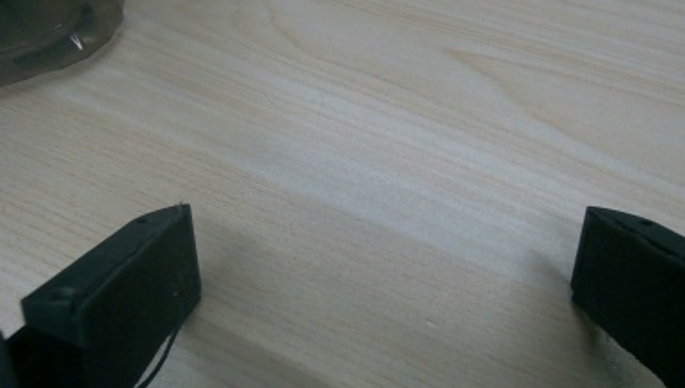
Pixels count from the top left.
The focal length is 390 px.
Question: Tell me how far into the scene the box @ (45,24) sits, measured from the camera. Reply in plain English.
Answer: The depth of the box @ (45,24) is 0.134m.

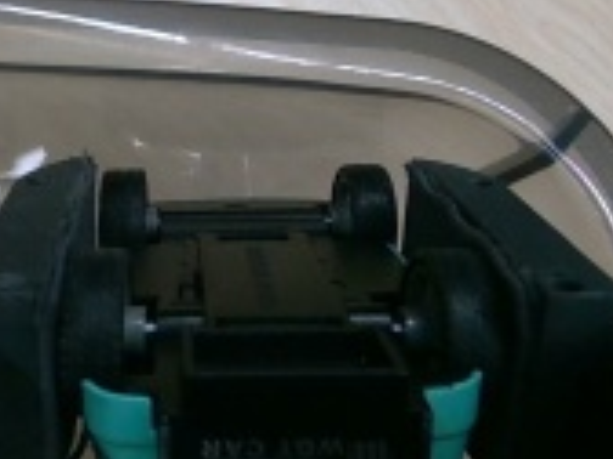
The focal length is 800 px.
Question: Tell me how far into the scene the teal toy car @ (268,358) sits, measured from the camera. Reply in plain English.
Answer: The depth of the teal toy car @ (268,358) is 0.073m.

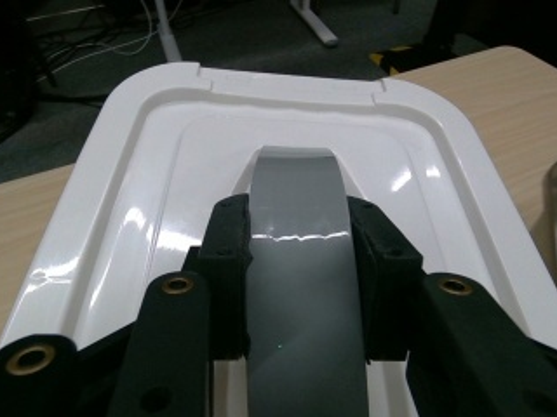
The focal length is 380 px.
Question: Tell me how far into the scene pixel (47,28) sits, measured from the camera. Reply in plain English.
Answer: The depth of pixel (47,28) is 2.007m.

